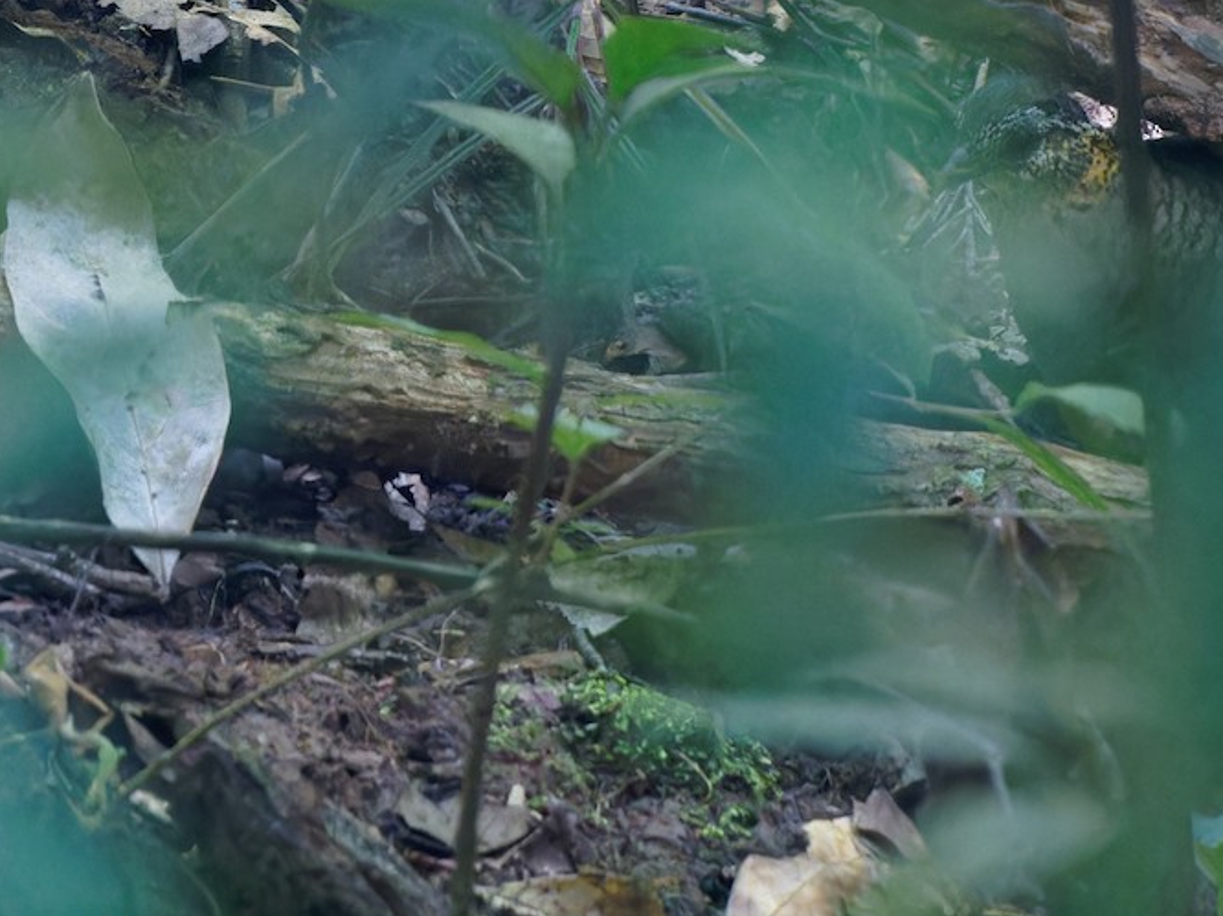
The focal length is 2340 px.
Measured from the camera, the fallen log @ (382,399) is 1.173 meters away.
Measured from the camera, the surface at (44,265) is 1.106 meters away.
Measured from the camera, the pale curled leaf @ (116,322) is 1.071 meters away.
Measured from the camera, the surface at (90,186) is 1.134 meters away.
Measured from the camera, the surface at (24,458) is 1.075 meters away.
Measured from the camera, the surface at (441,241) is 1.387 meters away.
